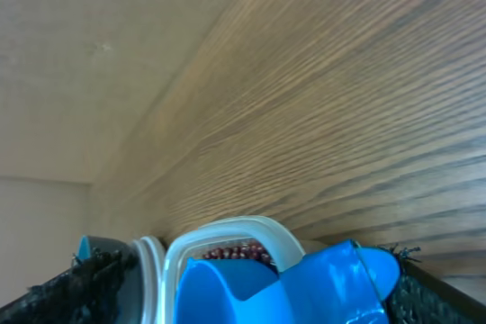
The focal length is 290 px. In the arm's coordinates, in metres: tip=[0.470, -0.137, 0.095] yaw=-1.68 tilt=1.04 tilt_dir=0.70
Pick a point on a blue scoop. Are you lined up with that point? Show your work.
Blue scoop: at (330, 291)
Where the gripper would land if lowered straight down: (305, 261)
Offset right in the image: about 0.012 m
Offset up in the image: about -0.009 m
Image right, in the arm's axes = (cos(yaw), sin(yaw)) = (cos(-1.68), sin(-1.68)) = (-0.109, -0.994)
Image up, in the arm's axes = (-sin(yaw), cos(yaw)) = (0.994, -0.109)
Move = offset right * image right + offset up * image up = 0.012 * (-0.109, -0.994) + (-0.009) * (0.994, -0.109) = (-0.010, -0.011) m
Goal = tip + move = (0.470, -0.137) + (-0.010, -0.011) = (0.460, -0.148) m
Distance to move = sqrt((-0.010)^2 + (-0.011)^2) = 0.015 m
Lined up (within 0.02 m)? 0.015 < 0.02, so yes
